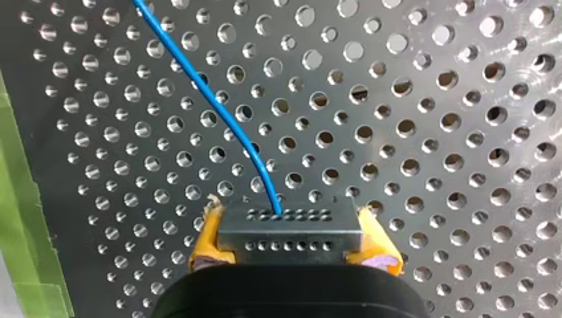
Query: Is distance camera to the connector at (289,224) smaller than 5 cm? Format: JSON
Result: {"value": false}
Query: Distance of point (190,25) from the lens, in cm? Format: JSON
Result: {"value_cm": 20.2}
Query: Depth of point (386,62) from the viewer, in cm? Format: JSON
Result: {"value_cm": 18.9}
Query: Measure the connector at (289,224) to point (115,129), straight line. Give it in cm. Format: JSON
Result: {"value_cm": 15.4}
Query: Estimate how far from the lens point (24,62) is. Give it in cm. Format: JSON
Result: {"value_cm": 22.6}
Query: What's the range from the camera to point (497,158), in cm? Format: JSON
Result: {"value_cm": 19.7}
